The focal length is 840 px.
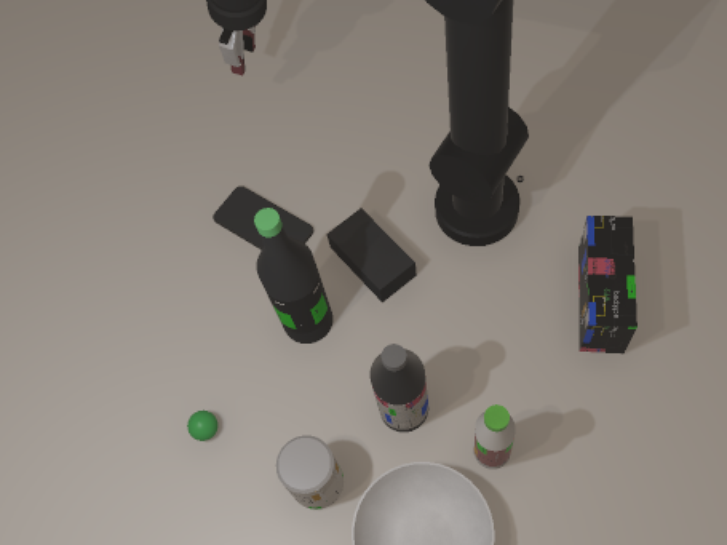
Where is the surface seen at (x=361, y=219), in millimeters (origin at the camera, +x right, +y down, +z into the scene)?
(-3, -79, 1272)

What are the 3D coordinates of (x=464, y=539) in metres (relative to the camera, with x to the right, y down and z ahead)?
(0.131, 0.347, 1.085)

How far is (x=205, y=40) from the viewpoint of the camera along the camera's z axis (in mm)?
1526

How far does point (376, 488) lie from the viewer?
43.06 inches

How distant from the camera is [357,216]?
127.6 cm

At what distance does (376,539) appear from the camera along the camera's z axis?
1090 millimetres

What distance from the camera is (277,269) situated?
1053 mm

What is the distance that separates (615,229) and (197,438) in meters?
0.65

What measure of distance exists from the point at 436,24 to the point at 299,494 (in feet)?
2.83

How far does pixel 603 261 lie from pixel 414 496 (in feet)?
1.33

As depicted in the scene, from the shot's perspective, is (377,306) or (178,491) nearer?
(178,491)

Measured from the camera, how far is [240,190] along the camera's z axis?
1363mm

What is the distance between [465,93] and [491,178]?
0.487ft

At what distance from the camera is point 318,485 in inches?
40.70

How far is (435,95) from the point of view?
1.42 metres

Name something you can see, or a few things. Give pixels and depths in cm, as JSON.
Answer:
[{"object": "bottle", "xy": [291, 282], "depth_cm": 106.8}, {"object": "bowl", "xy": [422, 534], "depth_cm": 109.6}, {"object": "ball", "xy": [202, 425], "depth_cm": 115.6}, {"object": "can", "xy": [310, 472], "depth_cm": 104.2}]
